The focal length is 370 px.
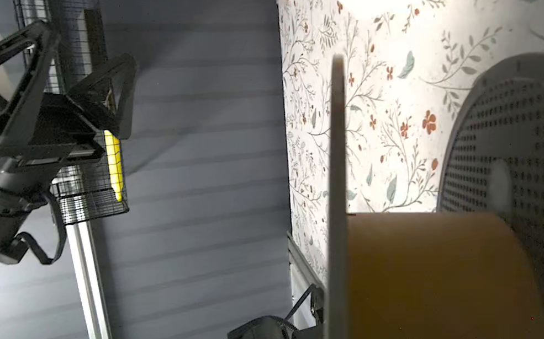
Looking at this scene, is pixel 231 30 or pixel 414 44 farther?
pixel 231 30

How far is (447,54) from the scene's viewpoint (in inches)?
9.18

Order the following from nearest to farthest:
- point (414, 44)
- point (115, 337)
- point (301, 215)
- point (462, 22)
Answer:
1. point (462, 22)
2. point (414, 44)
3. point (301, 215)
4. point (115, 337)

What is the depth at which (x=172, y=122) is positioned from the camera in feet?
2.354

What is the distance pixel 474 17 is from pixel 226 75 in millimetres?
556

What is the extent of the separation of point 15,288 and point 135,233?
203 millimetres

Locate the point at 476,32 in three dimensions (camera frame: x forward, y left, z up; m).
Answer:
(0.204, -0.122, 0.077)

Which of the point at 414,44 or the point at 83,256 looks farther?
the point at 83,256

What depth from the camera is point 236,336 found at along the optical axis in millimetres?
502

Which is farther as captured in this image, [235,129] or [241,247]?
[241,247]

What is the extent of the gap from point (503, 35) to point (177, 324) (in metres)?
0.785

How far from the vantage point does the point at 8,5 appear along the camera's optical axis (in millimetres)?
630

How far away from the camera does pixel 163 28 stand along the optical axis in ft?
2.238

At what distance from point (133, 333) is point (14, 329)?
18.9 centimetres

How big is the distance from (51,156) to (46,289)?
0.504m

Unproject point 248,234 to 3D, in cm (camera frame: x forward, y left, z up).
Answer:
(79.6, 4.2, -12.7)

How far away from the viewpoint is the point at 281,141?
2.513ft

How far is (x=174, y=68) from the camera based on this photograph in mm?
698

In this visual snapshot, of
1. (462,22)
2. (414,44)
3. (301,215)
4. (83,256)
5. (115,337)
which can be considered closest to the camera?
(462,22)

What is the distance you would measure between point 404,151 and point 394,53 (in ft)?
0.255

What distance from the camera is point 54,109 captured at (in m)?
0.381

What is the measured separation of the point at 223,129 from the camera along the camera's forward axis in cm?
73.8

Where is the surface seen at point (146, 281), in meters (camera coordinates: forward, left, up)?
(0.773, 0.233, -0.205)
